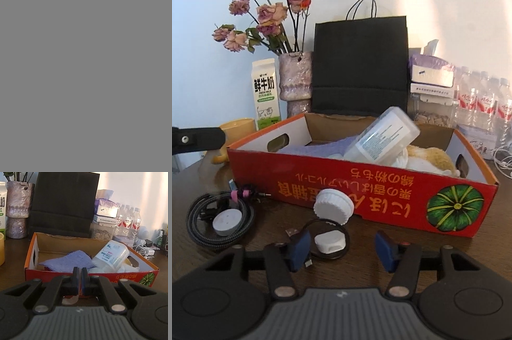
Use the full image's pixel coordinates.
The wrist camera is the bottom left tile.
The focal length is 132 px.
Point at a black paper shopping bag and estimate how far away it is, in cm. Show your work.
Position in the image: (64, 203)
Edges: (31, 200), (94, 209)
Span in pixels = √((94 - 31)² + (209 - 200)²) = 64 px
Physical span ≈ 26.1 cm
Distance from the camera = focal length · physical span / span in pixels = 132 · 26.1 / 64 = 53.8 cm
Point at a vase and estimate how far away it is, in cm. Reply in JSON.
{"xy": [18, 212], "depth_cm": 47.9}
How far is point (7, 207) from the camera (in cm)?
46.3
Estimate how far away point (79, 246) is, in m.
0.470
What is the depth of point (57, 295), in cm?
7.1
